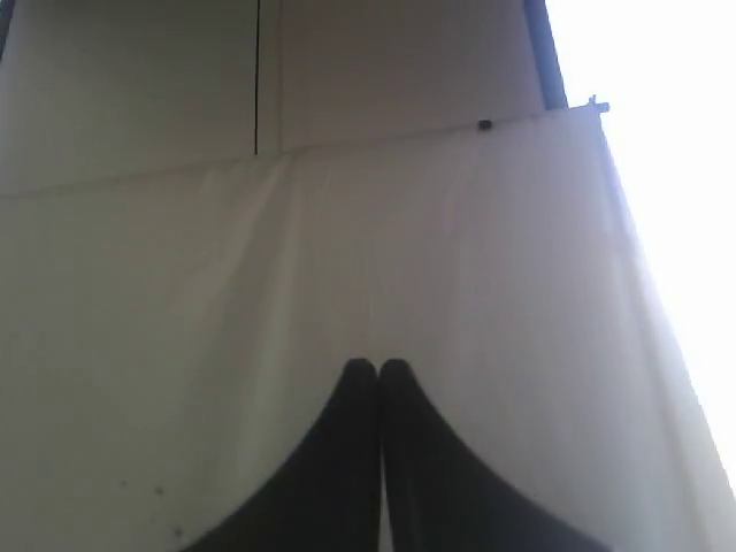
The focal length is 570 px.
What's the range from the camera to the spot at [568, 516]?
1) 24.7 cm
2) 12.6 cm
1
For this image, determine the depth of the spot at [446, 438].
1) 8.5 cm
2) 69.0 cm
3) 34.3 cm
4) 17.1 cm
1
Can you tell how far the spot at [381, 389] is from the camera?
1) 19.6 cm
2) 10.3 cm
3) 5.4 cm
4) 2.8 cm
2
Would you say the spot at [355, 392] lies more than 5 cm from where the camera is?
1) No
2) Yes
2
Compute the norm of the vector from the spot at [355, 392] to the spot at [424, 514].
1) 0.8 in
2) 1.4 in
2
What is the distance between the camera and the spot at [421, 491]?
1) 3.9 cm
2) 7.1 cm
2
